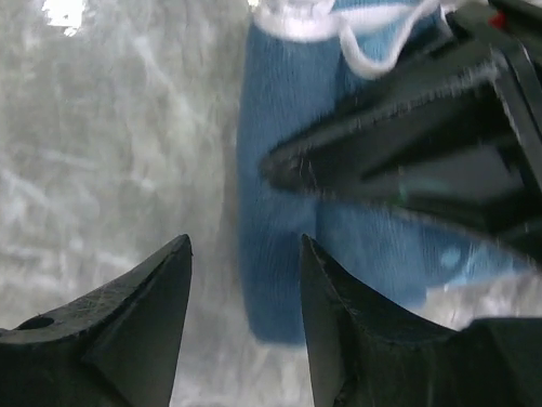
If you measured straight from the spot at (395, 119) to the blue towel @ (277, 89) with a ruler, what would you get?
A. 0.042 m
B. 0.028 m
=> A. 0.042 m
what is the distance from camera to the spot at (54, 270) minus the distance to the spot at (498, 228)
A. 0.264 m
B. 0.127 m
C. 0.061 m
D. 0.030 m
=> D. 0.030 m
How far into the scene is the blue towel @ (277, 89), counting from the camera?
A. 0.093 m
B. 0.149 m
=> B. 0.149 m
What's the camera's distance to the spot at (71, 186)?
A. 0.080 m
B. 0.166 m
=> B. 0.166 m
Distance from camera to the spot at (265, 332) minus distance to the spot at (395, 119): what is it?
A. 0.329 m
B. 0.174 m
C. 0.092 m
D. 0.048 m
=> D. 0.048 m
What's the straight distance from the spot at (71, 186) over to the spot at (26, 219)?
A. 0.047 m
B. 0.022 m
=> B. 0.022 m
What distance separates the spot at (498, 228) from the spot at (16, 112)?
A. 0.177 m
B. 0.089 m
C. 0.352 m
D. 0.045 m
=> A. 0.177 m
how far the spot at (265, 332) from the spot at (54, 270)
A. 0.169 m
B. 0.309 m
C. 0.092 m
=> C. 0.092 m
